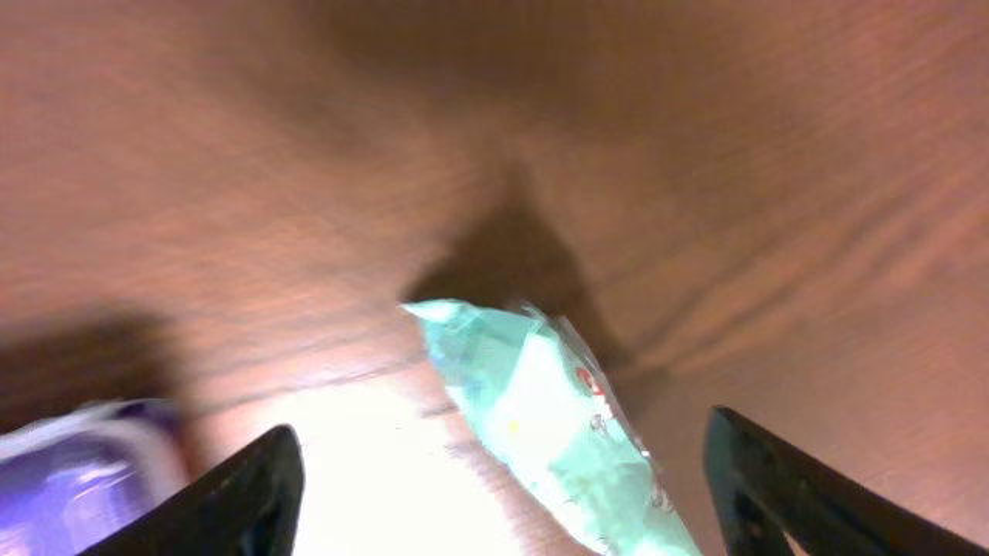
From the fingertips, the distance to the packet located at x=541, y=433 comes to 0.063 m.
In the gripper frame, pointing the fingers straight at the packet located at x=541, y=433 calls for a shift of 0.016 m to the right and 0.037 m down.
